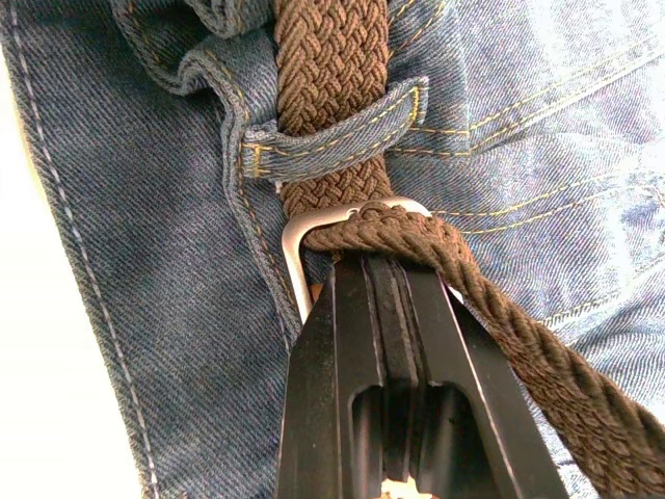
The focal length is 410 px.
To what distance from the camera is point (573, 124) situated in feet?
0.477

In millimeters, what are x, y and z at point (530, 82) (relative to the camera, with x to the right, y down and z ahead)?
(69, -57, 141)

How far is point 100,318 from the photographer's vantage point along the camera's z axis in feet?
0.286

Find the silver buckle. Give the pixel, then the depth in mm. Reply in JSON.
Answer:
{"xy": [294, 241], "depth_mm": 92}

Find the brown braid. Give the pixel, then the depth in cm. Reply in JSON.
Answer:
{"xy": [333, 53], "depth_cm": 8.5}

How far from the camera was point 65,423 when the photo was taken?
0.277 feet

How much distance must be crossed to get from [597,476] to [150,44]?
122 millimetres

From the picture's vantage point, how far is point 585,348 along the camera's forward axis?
5.24 inches

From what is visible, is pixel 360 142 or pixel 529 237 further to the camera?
pixel 529 237

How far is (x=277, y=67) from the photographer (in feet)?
0.281

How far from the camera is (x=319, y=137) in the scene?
8.7cm

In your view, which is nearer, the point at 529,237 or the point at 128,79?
the point at 128,79

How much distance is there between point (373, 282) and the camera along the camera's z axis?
0.242 ft

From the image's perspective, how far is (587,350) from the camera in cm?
13.3

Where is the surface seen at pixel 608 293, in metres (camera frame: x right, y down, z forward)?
(0.092, 0.016, 0.135)

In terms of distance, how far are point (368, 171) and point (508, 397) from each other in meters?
0.056

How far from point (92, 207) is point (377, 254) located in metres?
0.063

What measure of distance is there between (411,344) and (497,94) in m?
0.105

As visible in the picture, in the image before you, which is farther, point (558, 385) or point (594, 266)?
point (594, 266)
